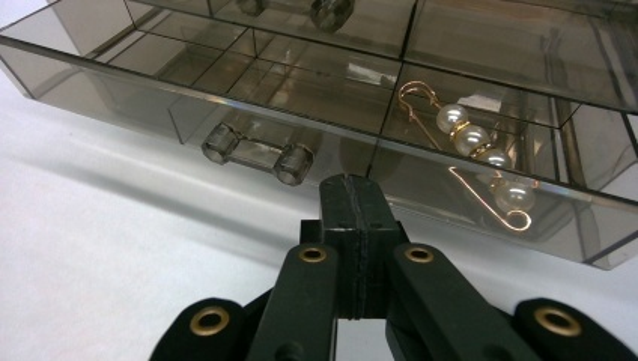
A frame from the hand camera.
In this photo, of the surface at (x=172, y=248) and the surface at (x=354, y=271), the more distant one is the surface at (x=172, y=248).
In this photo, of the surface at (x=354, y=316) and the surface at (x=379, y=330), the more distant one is the surface at (x=379, y=330).
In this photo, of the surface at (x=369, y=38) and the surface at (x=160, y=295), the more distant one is the surface at (x=160, y=295).
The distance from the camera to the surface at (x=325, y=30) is 10.0 cm.
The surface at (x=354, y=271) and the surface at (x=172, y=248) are 9.6 cm apart.
